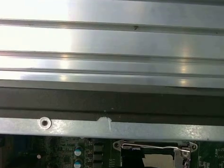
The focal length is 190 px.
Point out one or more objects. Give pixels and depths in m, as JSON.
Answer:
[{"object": "screw", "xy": [44, 122], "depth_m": 0.075}, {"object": "slatted table", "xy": [121, 12], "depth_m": 0.249}]

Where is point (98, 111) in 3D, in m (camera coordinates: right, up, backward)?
(-0.005, -0.011, -0.073)

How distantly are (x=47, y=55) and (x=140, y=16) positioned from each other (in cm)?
13.4

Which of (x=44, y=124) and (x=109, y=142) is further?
(x=109, y=142)

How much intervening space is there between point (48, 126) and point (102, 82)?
0.182 m

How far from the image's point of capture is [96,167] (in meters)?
0.225

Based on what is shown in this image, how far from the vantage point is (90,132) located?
0.244ft

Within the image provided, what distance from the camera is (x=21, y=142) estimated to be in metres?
0.221

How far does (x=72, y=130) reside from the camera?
7.4cm

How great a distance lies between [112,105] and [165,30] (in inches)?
8.20

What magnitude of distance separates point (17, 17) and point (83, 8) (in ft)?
0.283

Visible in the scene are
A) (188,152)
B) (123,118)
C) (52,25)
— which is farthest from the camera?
(52,25)

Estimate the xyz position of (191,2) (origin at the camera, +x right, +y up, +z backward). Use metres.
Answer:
(0.107, 0.110, -0.248)

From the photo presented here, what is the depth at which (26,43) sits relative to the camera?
25.0 cm

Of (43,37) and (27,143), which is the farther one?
(43,37)

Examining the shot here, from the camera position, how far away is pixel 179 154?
0.725 ft

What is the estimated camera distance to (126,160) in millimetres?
130

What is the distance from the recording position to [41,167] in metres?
0.228
